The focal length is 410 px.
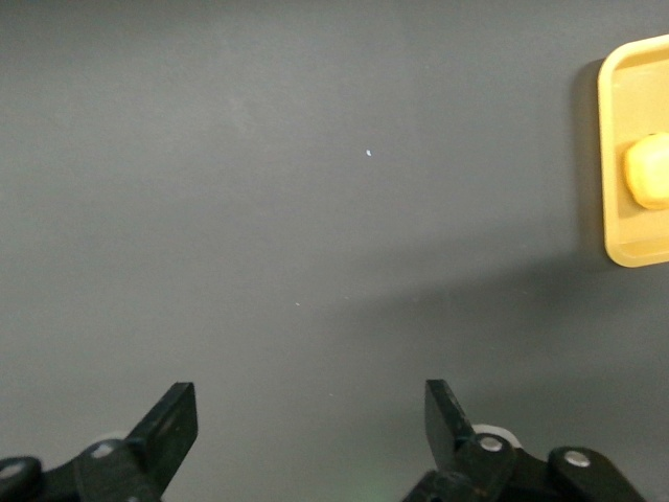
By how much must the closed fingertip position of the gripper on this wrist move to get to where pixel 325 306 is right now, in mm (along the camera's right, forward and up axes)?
(-6, 389, -8)

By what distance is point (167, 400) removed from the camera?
0.441ft

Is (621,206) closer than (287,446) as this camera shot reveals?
Yes

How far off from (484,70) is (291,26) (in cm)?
23.6

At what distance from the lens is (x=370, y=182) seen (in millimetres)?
515

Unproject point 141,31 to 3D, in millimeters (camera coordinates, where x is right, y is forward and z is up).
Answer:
(-234, 479, 267)

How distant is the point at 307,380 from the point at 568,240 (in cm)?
40.1

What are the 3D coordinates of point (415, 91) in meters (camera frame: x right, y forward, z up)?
(0.094, 0.490, 0.199)

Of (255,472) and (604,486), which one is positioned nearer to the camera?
(604,486)

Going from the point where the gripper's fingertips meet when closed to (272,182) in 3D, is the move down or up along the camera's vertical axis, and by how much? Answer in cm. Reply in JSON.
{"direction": "up", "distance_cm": 15.5}

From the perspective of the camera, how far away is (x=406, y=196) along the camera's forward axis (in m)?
0.518

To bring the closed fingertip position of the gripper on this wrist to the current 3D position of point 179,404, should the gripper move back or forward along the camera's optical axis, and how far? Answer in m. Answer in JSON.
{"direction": "back", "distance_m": 0.029}

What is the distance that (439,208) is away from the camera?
1.708 feet

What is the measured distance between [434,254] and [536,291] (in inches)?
5.88

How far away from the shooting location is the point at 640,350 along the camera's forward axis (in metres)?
0.560

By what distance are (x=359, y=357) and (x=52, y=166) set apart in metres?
0.475

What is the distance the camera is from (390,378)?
575 millimetres

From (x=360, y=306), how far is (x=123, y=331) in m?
0.333

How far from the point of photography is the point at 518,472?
0.329ft

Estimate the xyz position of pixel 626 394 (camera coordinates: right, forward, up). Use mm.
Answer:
(413, 575, -199)

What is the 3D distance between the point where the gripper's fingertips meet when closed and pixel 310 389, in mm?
437

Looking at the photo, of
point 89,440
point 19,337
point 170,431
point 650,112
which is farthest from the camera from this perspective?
point 89,440

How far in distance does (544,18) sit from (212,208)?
1.514ft

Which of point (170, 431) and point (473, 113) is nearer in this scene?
point (170, 431)

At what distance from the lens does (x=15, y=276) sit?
54.9 centimetres

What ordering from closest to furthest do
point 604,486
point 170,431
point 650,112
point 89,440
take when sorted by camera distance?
point 604,486
point 170,431
point 650,112
point 89,440

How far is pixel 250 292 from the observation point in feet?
1.804
